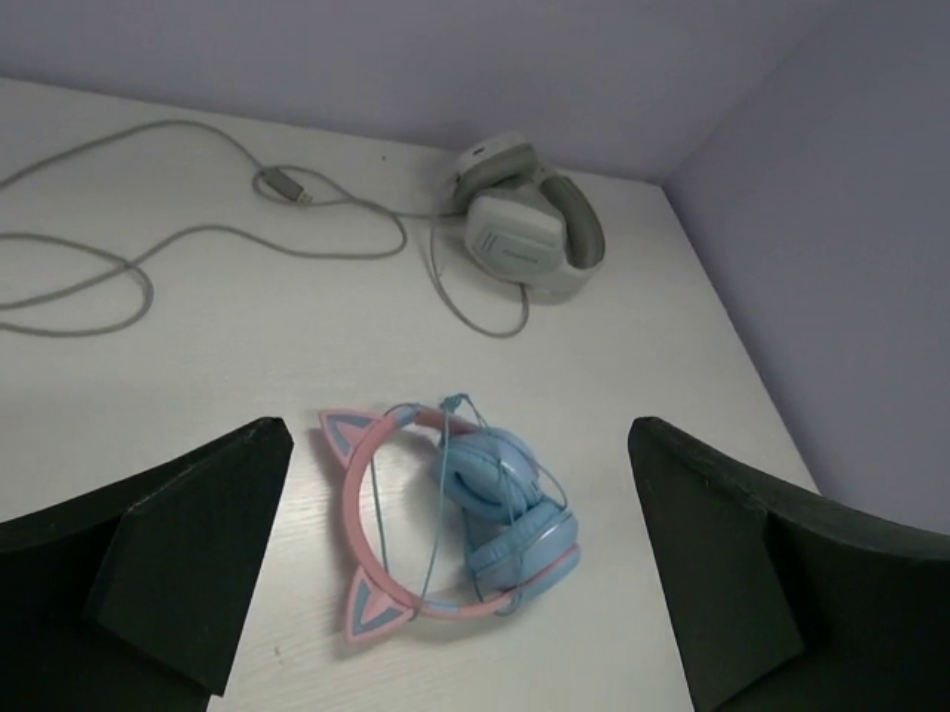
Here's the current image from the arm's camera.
Input: Estimate the real-world distance between the blue earcup at x=490, y=463 and the pointed ear at x=374, y=614.
Output: 13.5 cm
Input: In this image, is the blue earcup at x=490, y=463 narrower than 20 cm?
Output: yep
Input: Tell me the distance from the viewpoint to the pointed ear at x=374, y=614.
Output: 40.2 cm
